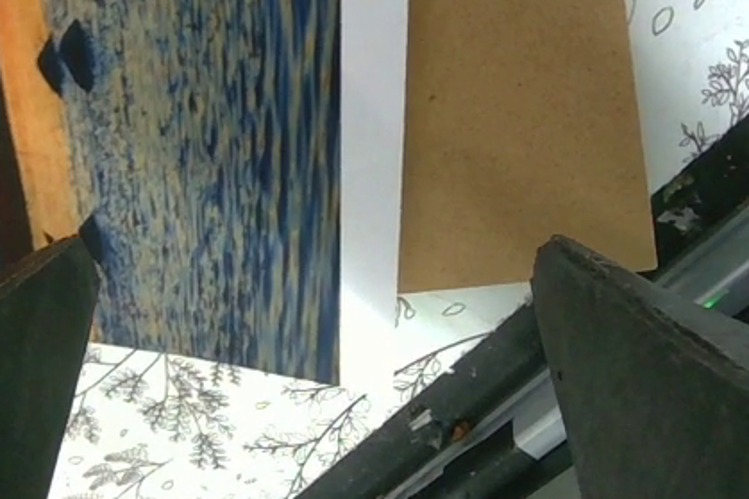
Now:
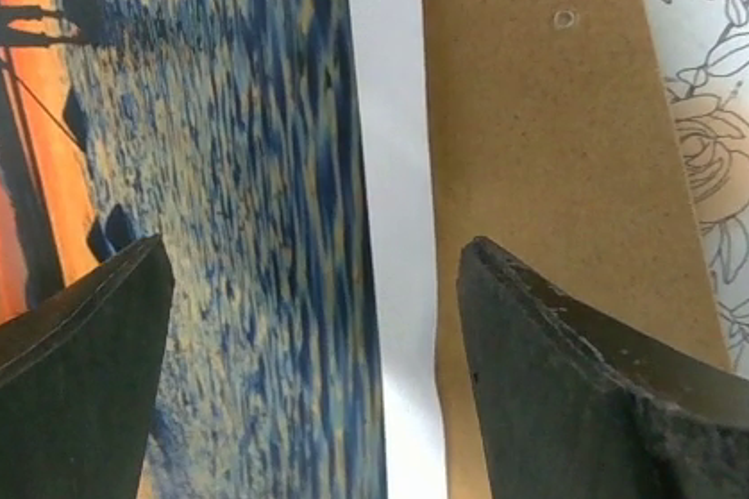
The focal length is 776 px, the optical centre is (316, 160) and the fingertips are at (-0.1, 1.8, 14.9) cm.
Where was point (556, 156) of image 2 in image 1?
out of view
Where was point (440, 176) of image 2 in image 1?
out of view
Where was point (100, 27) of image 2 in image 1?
out of view
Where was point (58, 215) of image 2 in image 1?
[4, 36]
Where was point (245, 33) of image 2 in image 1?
out of view
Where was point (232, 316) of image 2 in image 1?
[193, 130]
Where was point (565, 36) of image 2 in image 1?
out of view
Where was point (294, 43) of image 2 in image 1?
out of view
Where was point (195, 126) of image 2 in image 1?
out of view
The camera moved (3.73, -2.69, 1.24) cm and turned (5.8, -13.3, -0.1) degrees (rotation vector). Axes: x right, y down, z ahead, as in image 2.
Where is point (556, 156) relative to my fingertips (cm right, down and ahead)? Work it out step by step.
In image 1: out of view, so can't triangulate
Estimated depth ≈ 14.9 cm
Right of the camera = (x - centre x) * depth / focal length = (556 - 316) * 14.9 / 776 = 4.6 cm
Down from the camera = (y - centre y) * depth / focal length = (156 - 160) * 14.9 / 776 = -0.1 cm
From the fingertips = (right, down, depth) - fingertips = (4.6, -0.1, 14.9) - (-0.1, 1.8, 14.9) = (4.7, -1.9, 0.0) cm
Is that point where the fingertips would close? maybe
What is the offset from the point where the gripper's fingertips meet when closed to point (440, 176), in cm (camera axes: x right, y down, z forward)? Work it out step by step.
In image 1: out of view, so can't triangulate
Estimated depth ≈ 16.0 cm
Right of the camera = (x - centre x) * depth / focal length = (440 - 316) * 16.0 / 776 = 2.6 cm
Down from the camera = (y - centre y) * depth / focal length = (176 - 160) * 16.0 / 776 = 0.3 cm
From the fingertips = (right, down, depth) - fingertips = (2.6, 0.3, 16.0) - (-0.1, 1.8, 14.9) = (2.7, -1.5, 1.1) cm
Is that point where the fingertips would close? no
